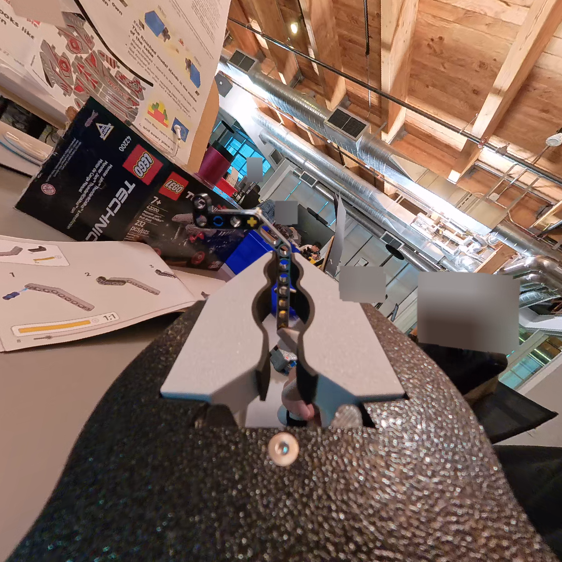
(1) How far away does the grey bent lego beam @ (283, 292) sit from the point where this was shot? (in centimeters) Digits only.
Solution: 12.3
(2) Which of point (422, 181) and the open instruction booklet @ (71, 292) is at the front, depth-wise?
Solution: open instruction booklet @ (71, 292)
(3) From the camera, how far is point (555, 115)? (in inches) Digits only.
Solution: 93.5
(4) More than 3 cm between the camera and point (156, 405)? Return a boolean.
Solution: True
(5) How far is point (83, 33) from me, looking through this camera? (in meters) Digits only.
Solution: 0.283
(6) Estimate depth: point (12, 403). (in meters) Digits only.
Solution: 0.135
